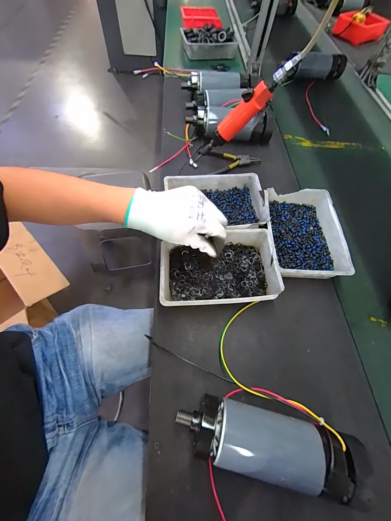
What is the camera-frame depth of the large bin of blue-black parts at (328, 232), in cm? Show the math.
Edges: (309, 188), (309, 278)
Actual span across the line of sight ~ 18.4 cm
Apparent span = 278 - 188 = 90 px
Focal length ~ 220 px
Depth = focal length * actual span / apparent span = 220 * 18.4 / 90 = 45.0 cm
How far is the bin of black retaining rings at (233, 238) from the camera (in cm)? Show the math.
Edges: (159, 274), (278, 266)
Actual span across the line of sight ~ 21.8 cm
Apparent span = sqrt((278 - 159)**2 + (274 - 266)**2) = 119 px
Depth = focal length * actual span / apparent span = 220 * 21.8 / 119 = 40.3 cm
